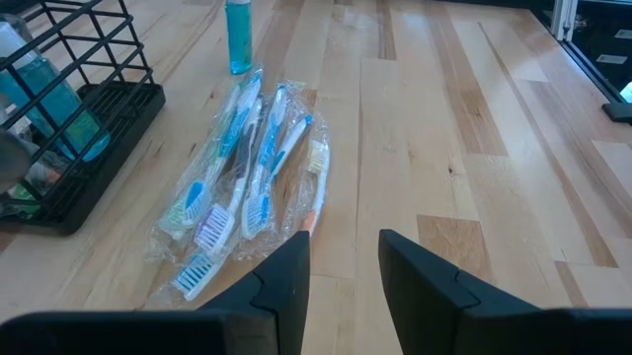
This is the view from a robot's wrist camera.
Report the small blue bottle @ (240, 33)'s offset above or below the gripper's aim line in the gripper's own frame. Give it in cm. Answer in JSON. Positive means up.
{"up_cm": 8.5}
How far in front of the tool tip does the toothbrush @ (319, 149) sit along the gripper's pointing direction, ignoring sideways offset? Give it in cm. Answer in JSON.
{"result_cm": 15.1}
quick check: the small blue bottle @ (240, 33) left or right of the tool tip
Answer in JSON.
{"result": "left"}
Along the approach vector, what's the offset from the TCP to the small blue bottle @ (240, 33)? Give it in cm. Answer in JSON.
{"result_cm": 24.6}
